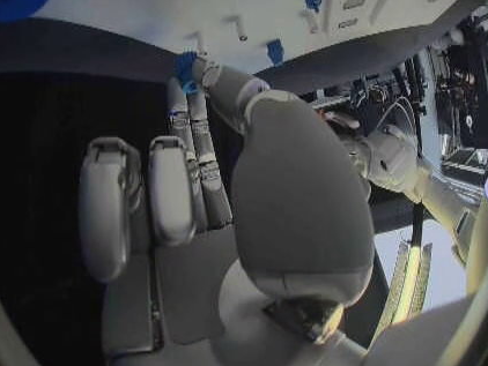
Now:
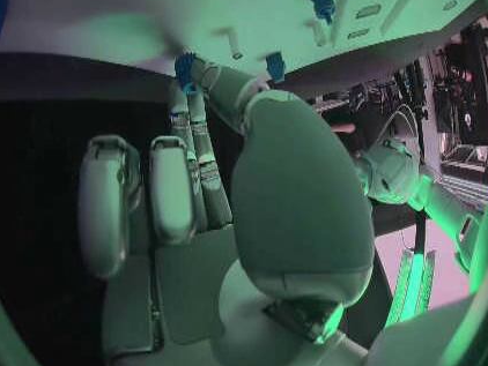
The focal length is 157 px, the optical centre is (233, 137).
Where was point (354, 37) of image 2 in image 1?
[344, 26]
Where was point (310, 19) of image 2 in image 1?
[303, 10]
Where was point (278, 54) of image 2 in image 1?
[277, 42]
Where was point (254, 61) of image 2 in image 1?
[257, 47]
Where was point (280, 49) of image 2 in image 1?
[279, 36]
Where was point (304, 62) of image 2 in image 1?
[303, 50]
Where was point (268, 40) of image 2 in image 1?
[268, 28]
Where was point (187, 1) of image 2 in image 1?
out of view
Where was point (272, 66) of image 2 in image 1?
[273, 52]
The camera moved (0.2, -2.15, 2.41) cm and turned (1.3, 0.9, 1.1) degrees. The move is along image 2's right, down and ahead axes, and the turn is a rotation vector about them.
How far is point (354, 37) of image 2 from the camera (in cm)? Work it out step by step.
Same point in image 1: (344, 26)
Lens distortion: too large to triangulate
Depth by eye ≈ 13.1 cm
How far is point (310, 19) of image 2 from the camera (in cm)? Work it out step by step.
Same point in image 1: (303, 10)
Lens distortion: too large to triangulate
Depth by eye ≈ 10.8 cm
